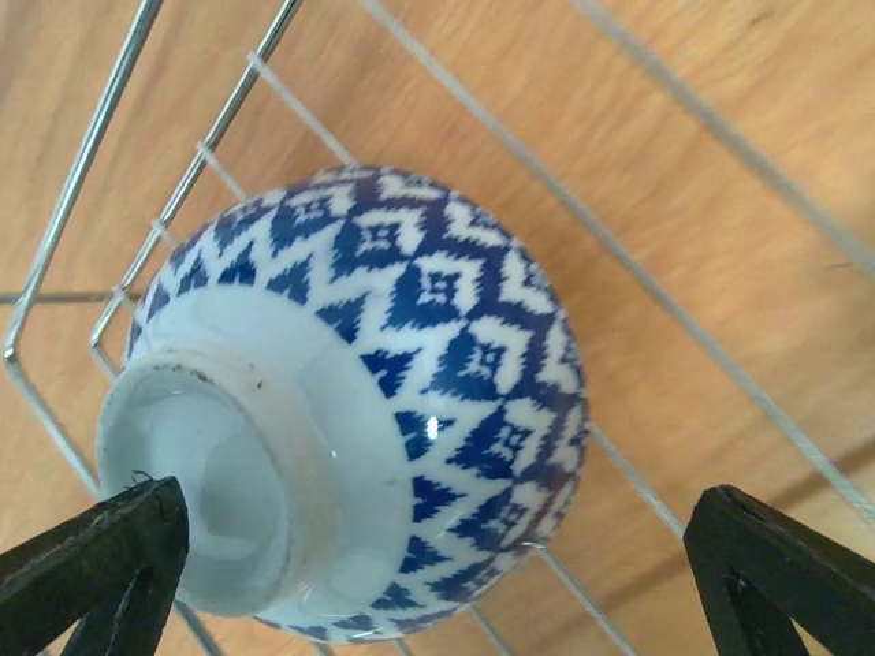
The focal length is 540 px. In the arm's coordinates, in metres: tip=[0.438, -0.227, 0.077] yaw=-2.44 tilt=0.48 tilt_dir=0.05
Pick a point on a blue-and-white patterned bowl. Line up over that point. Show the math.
Blue-and-white patterned bowl: pixel (350, 376)
Going straight down, the gripper lands at: (436, 513)
Offset right in the image: about -0.014 m
Offset up in the image: about 0.026 m
Image right, in the arm's axes = (cos(yaw), sin(yaw)) = (cos(-2.44), sin(-2.44)) = (-0.764, -0.645)
Image up, in the arm's axes = (-sin(yaw), cos(yaw)) = (0.645, -0.764)
Move = offset right * image right + offset up * image up = -0.014 * (-0.764, -0.645) + 0.026 * (0.645, -0.764) = (0.027, -0.011) m
New position = tip + move = (0.438, -0.227) + (0.027, -0.011) = (0.465, -0.238) m
Length of the move = sqrt(0.027^2 + (-0.011)^2) = 0.029 m
Lined up before moving (within 0.02 m)? 0.029 >= 0.02, so no
